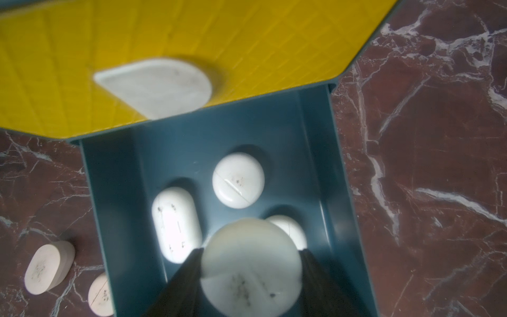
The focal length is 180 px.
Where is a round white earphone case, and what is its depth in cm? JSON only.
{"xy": [251, 271], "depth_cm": 7.8}
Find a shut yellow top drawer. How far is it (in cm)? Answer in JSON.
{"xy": [247, 41], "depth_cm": 6.8}
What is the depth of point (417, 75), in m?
0.265
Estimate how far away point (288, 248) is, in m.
0.084
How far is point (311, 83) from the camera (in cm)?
10.9
